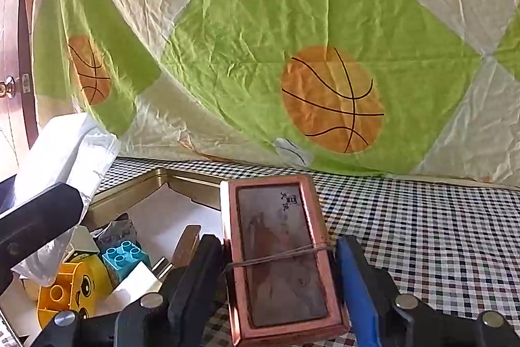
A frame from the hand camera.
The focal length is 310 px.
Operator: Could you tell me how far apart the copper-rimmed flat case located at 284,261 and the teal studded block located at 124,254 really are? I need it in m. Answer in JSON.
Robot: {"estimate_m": 0.174}
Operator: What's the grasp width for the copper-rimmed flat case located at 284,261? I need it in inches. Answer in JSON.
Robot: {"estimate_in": 1.5}
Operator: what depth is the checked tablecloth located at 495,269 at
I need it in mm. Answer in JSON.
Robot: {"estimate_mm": 237}
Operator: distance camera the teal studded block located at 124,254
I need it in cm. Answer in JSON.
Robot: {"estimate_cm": 22.2}
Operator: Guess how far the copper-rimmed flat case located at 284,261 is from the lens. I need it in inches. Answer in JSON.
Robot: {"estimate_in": 4.3}
